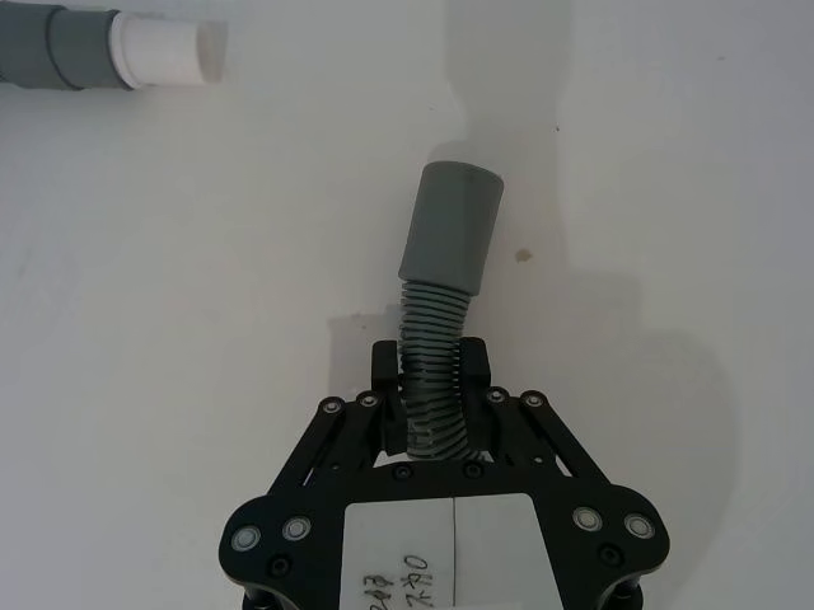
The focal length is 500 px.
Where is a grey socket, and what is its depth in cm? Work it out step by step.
Position in the image: (454, 223)
Opposite edges: (438, 284), (466, 164)
Size in pixels = √((466 - 438)² + (284 - 164)²) = 123 px
Actual size ≈ 4.2 cm
Depth = focal length · actual size / size in pixels = 500 · 4.2 / 123 = 17.1 cm
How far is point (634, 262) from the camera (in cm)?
17.5
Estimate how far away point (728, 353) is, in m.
0.17
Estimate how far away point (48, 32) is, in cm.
16.7
